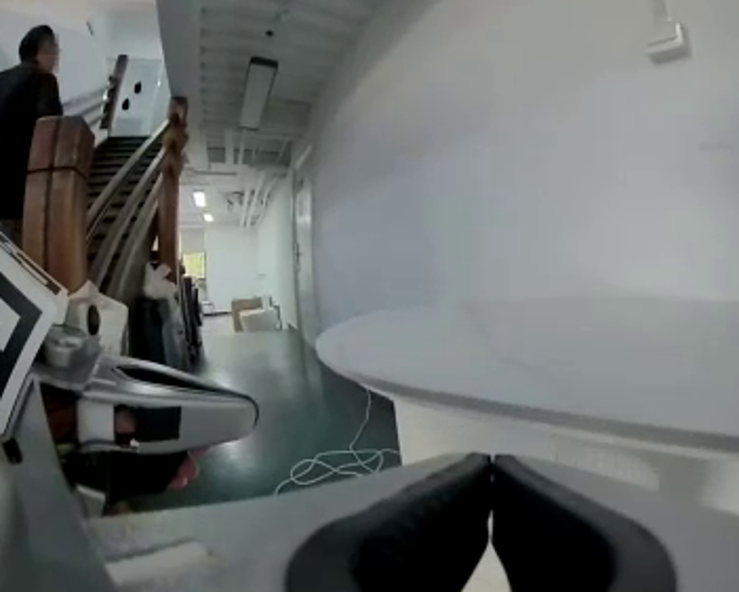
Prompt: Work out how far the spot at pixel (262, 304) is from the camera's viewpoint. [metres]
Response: roughly 6.38m

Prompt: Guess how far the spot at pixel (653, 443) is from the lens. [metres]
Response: roughly 0.11m

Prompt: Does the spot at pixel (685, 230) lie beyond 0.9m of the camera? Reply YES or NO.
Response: NO

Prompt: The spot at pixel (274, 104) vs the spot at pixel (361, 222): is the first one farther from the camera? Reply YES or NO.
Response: YES

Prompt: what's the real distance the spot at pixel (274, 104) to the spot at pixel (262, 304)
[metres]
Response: roughly 3.85m

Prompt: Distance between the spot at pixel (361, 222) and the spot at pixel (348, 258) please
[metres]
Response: roughly 0.34m

